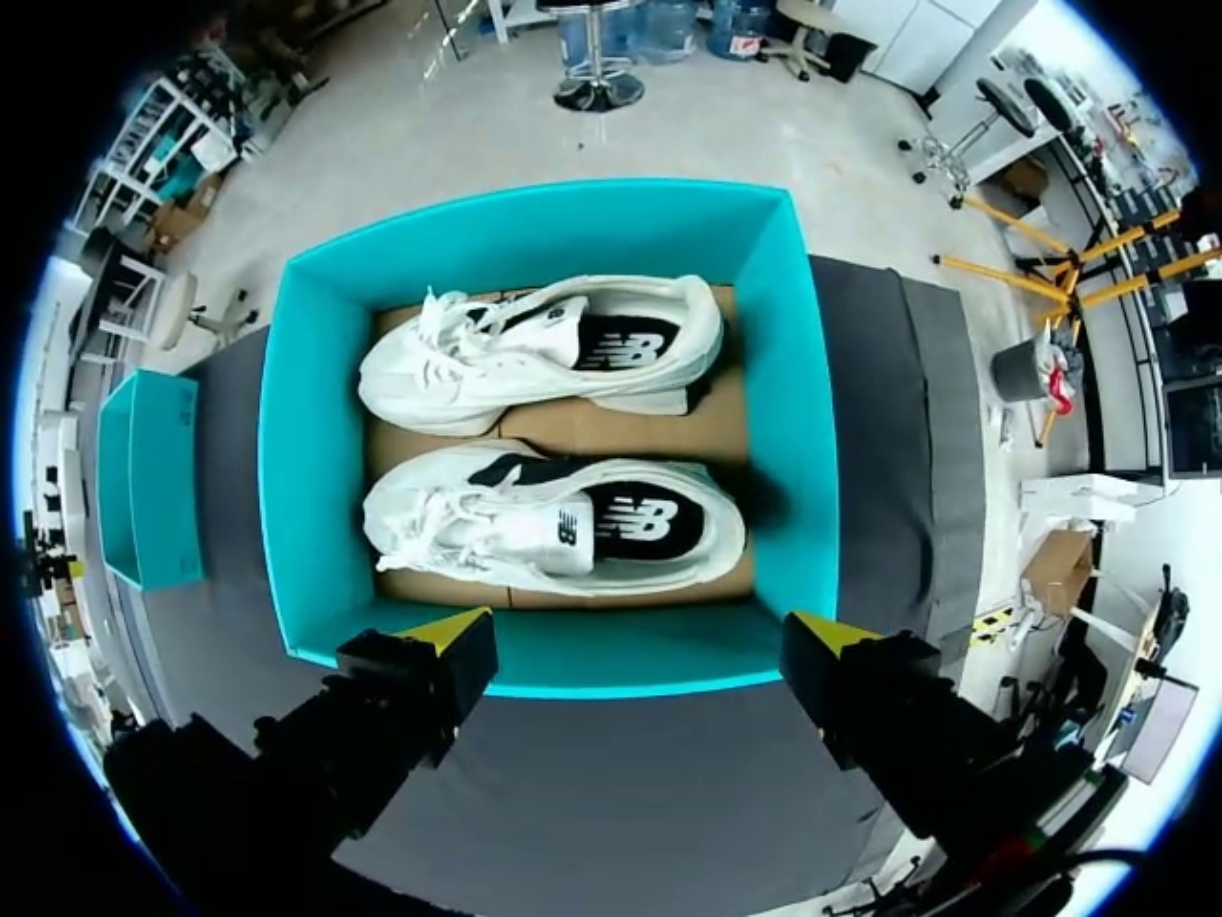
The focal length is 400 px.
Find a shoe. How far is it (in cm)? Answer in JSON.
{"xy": [493, 514], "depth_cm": 24.4}
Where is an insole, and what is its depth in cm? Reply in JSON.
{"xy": [642, 520], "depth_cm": 28.1}
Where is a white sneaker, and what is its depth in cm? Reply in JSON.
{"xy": [621, 342], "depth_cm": 28.6}
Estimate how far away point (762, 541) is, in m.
0.31
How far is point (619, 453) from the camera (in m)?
0.33
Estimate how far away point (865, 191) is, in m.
1.15
